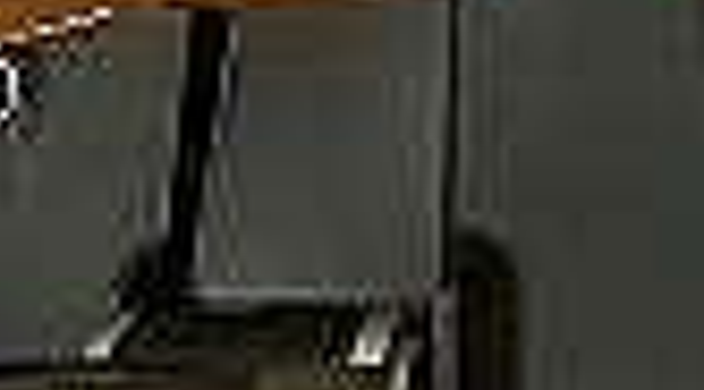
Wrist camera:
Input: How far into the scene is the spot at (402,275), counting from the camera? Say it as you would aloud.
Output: Eighteen inches
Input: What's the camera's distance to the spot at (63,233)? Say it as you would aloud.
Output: Twenty-one inches
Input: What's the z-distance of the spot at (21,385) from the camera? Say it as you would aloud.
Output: Seven inches
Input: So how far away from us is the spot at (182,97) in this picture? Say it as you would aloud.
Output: Twenty-one inches
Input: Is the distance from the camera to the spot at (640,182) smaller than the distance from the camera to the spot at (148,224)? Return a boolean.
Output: True
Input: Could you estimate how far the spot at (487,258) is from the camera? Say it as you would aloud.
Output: Sixteen inches
